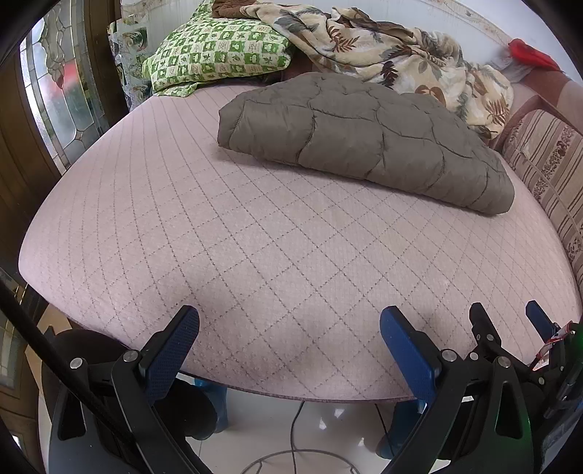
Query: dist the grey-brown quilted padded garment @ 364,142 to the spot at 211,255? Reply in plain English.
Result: The distance separating the grey-brown quilted padded garment @ 364,142 and the spot at 211,255 is roughly 23.3 centimeters.
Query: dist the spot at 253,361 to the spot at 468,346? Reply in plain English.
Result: The distance separating the spot at 253,361 and the spot at 468,346 is roughly 23.1 centimeters.
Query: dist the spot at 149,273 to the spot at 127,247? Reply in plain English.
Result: The distance separating the spot at 149,273 and the spot at 127,247 is roughly 5.8 centimeters.
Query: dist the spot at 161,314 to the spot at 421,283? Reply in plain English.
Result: The distance separating the spot at 161,314 and the spot at 421,283 is roughly 27.4 centimeters.
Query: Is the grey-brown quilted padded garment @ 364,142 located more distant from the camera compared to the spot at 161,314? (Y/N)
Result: Y
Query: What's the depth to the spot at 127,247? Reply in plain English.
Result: From where the picture was taken, the spot at 127,247 is about 22.6 centimeters away.
